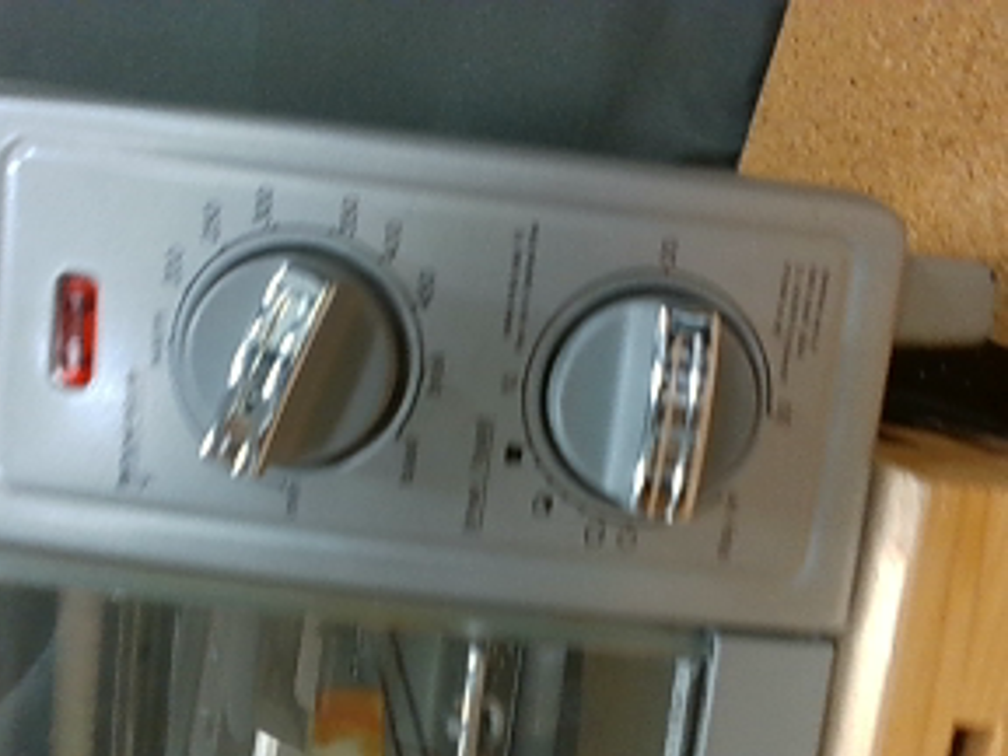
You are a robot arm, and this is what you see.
Let me know whether the temperature knob located at 295,334 exceeds 72 mm in width. (yes/no)
Answer: No
Let me know the depth of the temperature knob located at 295,334. [mm] Reply in plain English.
Answer: It's about 162 mm away.
